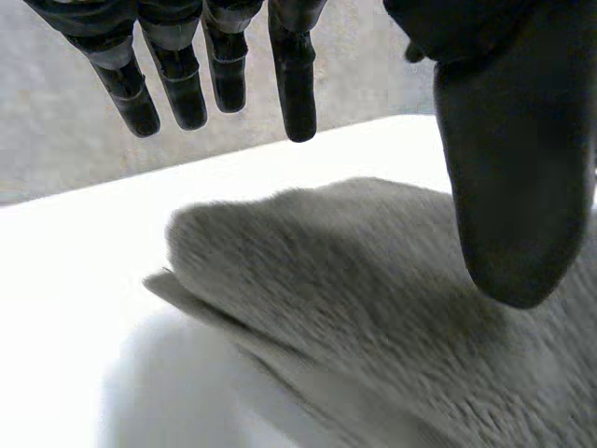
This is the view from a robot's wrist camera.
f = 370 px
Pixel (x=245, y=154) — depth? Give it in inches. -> 27.0 in
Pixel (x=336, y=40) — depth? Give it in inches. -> 30.5 in
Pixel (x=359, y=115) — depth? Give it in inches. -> 34.0 in
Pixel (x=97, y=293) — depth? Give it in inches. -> 10.5 in
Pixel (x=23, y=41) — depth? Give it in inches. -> 20.1 in
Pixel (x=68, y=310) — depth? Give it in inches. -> 9.9 in
